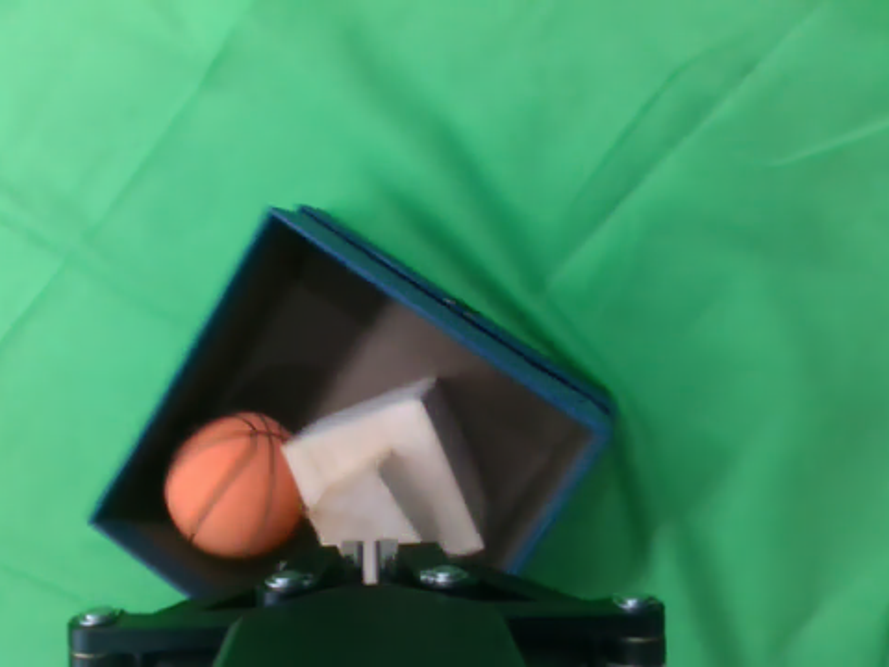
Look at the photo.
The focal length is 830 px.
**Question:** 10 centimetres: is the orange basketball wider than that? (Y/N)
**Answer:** N

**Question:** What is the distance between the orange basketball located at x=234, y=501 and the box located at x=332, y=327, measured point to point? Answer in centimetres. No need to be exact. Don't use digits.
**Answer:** Nine centimetres

